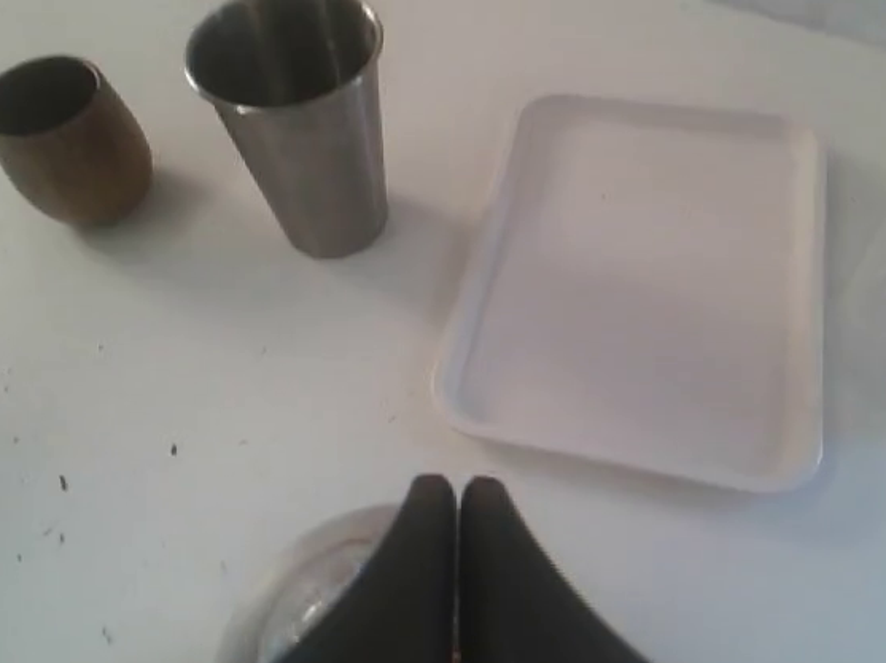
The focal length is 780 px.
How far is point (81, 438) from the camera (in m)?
0.392
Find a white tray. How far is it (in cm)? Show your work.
Location: (637, 321)
Edge pixels: (473, 245), (821, 315)
Apparent size = √((821 - 473)² + (315 - 245)²) = 355 px
True size ≈ 17.9 cm
Distance = focal length × true size / apparent size = 780 × 17.9 / 355 = 39.3 cm
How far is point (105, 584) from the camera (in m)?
0.351
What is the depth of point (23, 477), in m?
0.383
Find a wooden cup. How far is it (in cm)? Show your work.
Location: (69, 143)
Edge pixels: (12, 182), (122, 100)
Apparent size = √((122 - 12)² + (182 - 100)²) = 137 px
True size ≈ 7.2 cm
Distance = focal length × true size / apparent size = 780 × 7.2 / 137 = 41.0 cm
